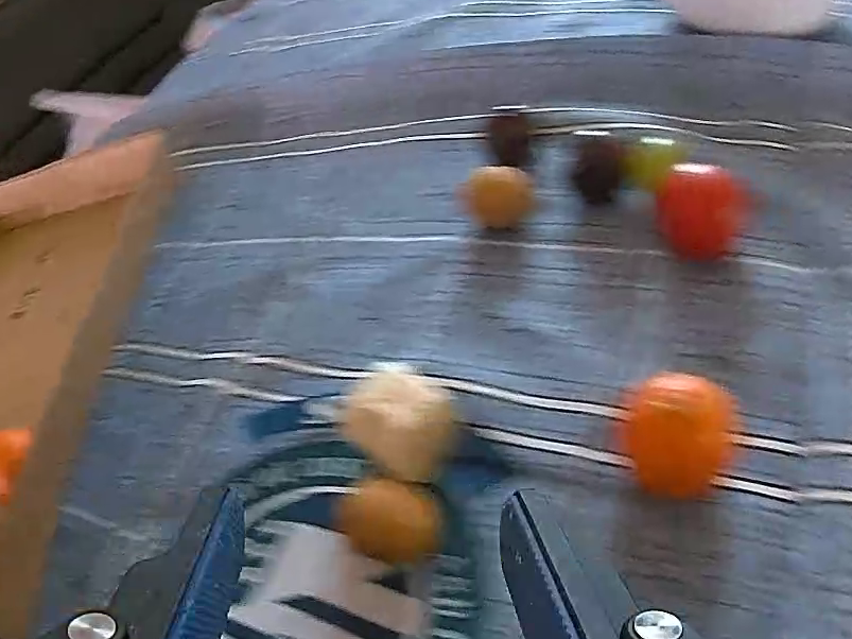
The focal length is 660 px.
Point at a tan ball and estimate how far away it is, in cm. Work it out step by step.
Pixel: (392, 521)
Opposite edges: (336, 507), (440, 534)
Size in the image = sqrt((440 - 336)**2 + (534 - 507)**2) = 107 px
Actual size ~ 3.1 cm
Distance from the camera = focal length * actual size / size in the image = 660 * 3.1 / 107 = 19.1 cm
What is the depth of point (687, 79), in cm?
27.2
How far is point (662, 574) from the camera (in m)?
0.154
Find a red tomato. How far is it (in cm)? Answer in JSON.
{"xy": [698, 200], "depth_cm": 19.8}
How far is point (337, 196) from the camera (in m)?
0.320
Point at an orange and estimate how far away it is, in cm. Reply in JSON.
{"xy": [675, 420], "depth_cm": 15.1}
